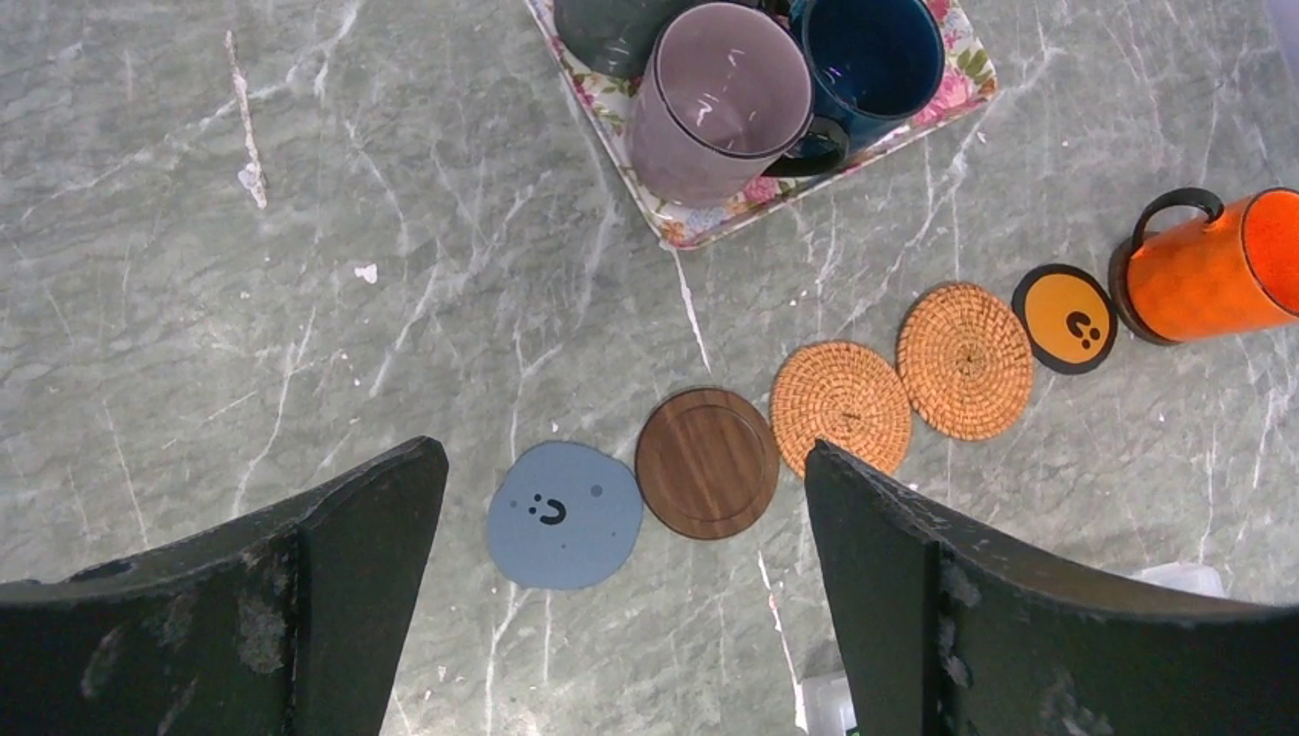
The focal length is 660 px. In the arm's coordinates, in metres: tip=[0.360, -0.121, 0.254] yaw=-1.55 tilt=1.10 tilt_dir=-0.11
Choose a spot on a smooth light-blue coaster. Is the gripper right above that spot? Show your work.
Smooth light-blue coaster: pixel (566, 512)
Spot straight below the gripper: (533, 480)
Gap right in the picture: about 0.020 m
Gap up in the picture: about -0.017 m
Picture right, in the arm's axes = (cos(yaw), sin(yaw)) = (cos(-1.55), sin(-1.55)) = (0.021, -1.000)
Picture up, in the arm's axes = (-sin(yaw), cos(yaw)) = (1.000, 0.021)
Move = gap right * picture right + gap up * picture up = 0.020 * (0.021, -1.000) + (-0.017) * (1.000, 0.021) = (-0.017, -0.020) m
New position = tip + move = (0.360, -0.121) + (-0.017, -0.020) = (0.343, -0.141) m
Distance to move = sqrt((-0.017)^2 + (-0.020)^2) = 0.026 m
Lined up (within 0.02 m)? 0.026 >= 0.02, so no
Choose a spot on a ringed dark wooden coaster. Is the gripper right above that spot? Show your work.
Ringed dark wooden coaster: pixel (705, 445)
Spot straight below the gripper: (533, 480)
Gap right in the picture: about 0.101 m
Gap up in the picture: about 0.023 m
Picture right, in the arm's axes = (cos(yaw), sin(yaw)) = (cos(-1.55), sin(-1.55)) = (0.021, -1.000)
Picture up, in the arm's axes = (-sin(yaw), cos(yaw)) = (1.000, 0.021)
Move = gap right * picture right + gap up * picture up = 0.101 * (0.021, -1.000) + 0.023 * (1.000, 0.021) = (0.025, -0.101) m
New position = tip + move = (0.360, -0.121) + (0.025, -0.101) = (0.385, -0.222) m
Distance to move = sqrt(0.025^2 + (-0.101)^2) = 0.104 m
Lined up (within 0.02 m)? 0.104 >= 0.02, so no
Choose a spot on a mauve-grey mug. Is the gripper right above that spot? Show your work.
Mauve-grey mug: pixel (723, 95)
Spot straight below the gripper: (533, 480)
Gap right in the picture: about 0.099 m
Gap up in the picture: about 0.227 m
Picture right, in the arm's axes = (cos(yaw), sin(yaw)) = (cos(-1.55), sin(-1.55)) = (0.021, -1.000)
Picture up, in the arm's axes = (-sin(yaw), cos(yaw)) = (1.000, 0.021)
Move = gap right * picture right + gap up * picture up = 0.099 * (0.021, -1.000) + 0.227 * (1.000, 0.021) = (0.229, -0.094) m
New position = tip + move = (0.360, -0.121) + (0.229, -0.094) = (0.589, -0.215) m
Distance to move = sqrt(0.229^2 + (-0.094)^2) = 0.248 m
Lined up (within 0.02 m)? 0.248 >= 0.02, so no
